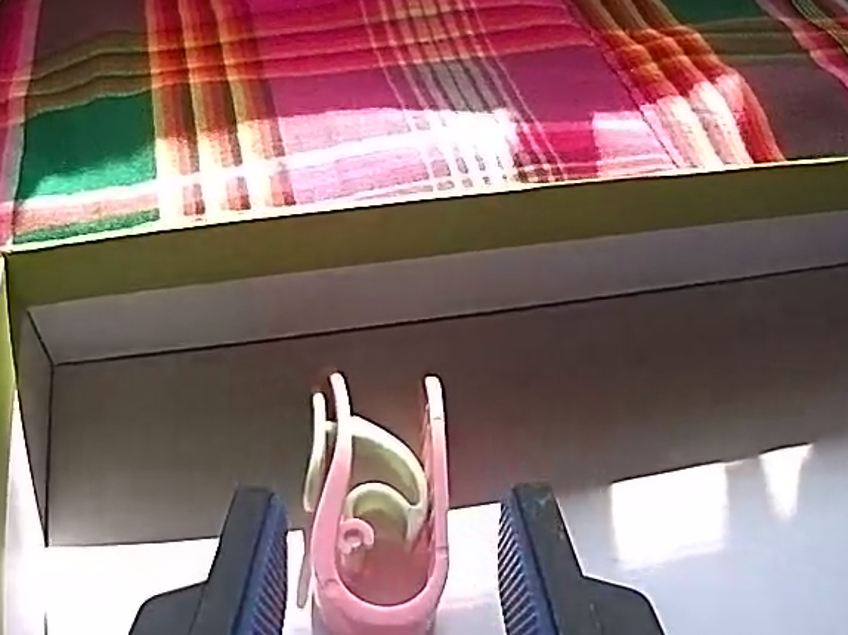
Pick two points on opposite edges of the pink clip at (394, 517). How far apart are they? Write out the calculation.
Physical size ≈ 2.1 cm
Opposite edges: (309, 514), (445, 520)
Apparent size = √((445 − 309)² + (520 − 514)²) = 136 px
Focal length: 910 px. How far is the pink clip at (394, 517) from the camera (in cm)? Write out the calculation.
Depth = focal length × physical size / apparent size = 910 × 2.1 / 136 = 14.1 cm
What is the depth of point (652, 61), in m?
0.247
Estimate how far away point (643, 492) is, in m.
0.161
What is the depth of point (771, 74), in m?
0.244
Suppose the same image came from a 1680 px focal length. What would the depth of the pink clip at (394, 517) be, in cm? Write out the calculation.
Depth = focal length × physical size / apparent size = 1680 × 2.1 / 136 = 25.9 cm
